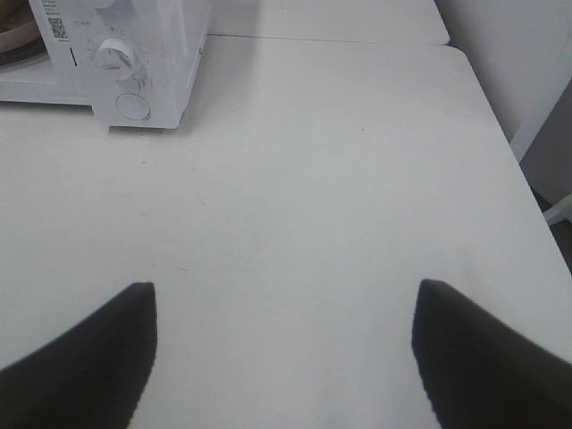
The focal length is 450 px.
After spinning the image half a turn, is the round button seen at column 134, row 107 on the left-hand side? no
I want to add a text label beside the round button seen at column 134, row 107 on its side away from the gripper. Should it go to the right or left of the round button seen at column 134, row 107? left
